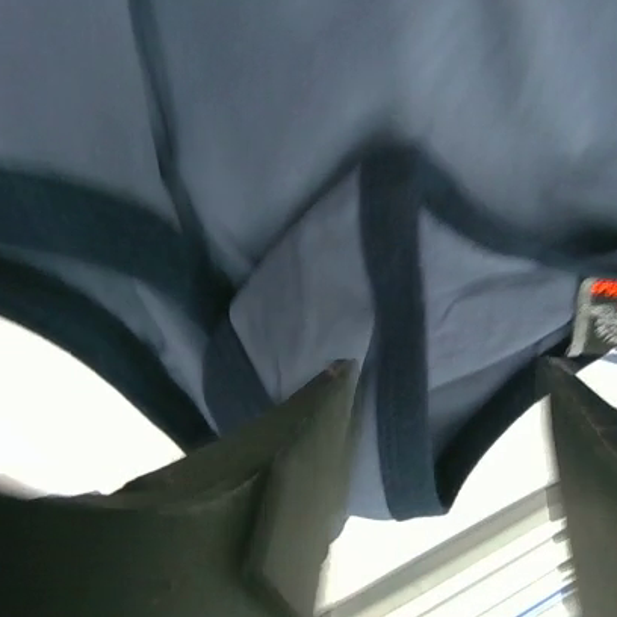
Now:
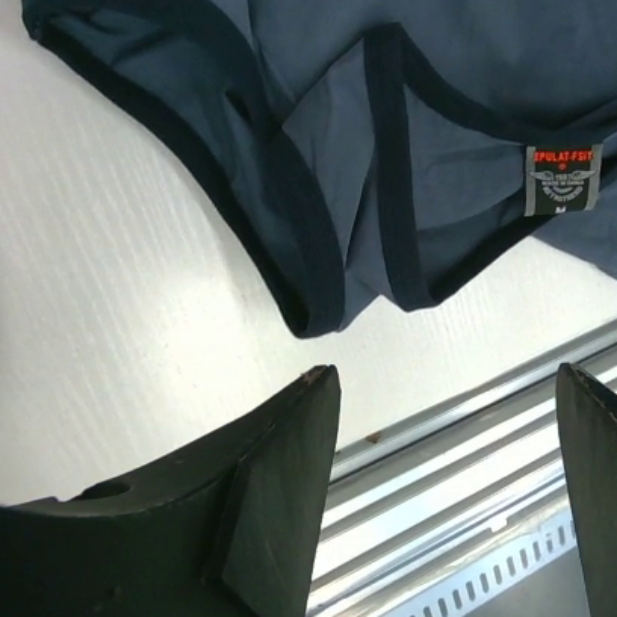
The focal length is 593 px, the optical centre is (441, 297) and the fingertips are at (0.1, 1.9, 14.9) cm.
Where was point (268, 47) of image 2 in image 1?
[200, 194]
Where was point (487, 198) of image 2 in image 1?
[525, 336]
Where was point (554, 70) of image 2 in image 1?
out of view
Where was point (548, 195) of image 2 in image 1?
[603, 336]
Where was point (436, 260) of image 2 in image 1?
[449, 409]
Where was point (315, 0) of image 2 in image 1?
[277, 118]
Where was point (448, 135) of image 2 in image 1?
[477, 261]
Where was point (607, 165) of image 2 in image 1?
out of view
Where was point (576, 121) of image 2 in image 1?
out of view
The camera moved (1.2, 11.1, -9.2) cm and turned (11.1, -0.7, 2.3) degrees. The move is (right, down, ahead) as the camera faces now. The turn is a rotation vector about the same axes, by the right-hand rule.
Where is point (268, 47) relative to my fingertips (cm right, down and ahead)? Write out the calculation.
Same point in image 1: (200, 194)
Lens distortion: small
Corrected for the turn = (200, 194) rotated by (-11.1, 0.7, -2.3) degrees = (210, 319)
Parallax in y = 319 - 47 = 272 px
Pixels from centre = 319 - 297 = 22 px
Depth = (focal length * move down - pixels from centre * move ahead) / parallax = (593 * 11.1 - 22 * (-9.2)) / 272 = (6582.3 - (-202.4)) / 272 = 6784.7 / 272 = 24.9 cm
Right of the camera: about -7.4 cm
Down from the camera: about -10.6 cm
Offset = (right, down, depth) - fingertips = (-7.4, -10.6, 24.9) - (0.1, 1.9, 14.9) = (-7.5, -12.5, 10.0) cm
Would closing now pinch that exact spot? no
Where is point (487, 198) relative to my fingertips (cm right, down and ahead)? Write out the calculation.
Same point in image 1: (525, 336)
Lens distortion: small
Corrected for the turn = (525, 336) rotated by (-11.1, 0.7, -2.3) degrees = (539, 451)
Parallax in y = 451 - 198 = 253 px
Pixels from centre = 451 - 297 = 154 px
Depth = (focal length * move down - pixels from centre * move ahead) / parallax = (593 * 11.1 - 154 * (-9.2)) / 253 = (6582.3 - (-1416.8)) / 253 = 7999.1 / 253 = 31.6 cm
Right of the camera = (x - centre x) * depth / focal length = (487 - 441) * 31.6 / 593 = 2.5 cm
Down from the camera = (y - centre y) * depth / focal length = (198 - 297) * 31.6 / 593 = -5.3 cm
Offset = (right, down, depth) - fingertips = (2.5, -5.3, 31.6) - (0.1, 1.9, 14.9) = (2.4, -7.2, 16.7) cm
Would closing now pinch that exact spot? no
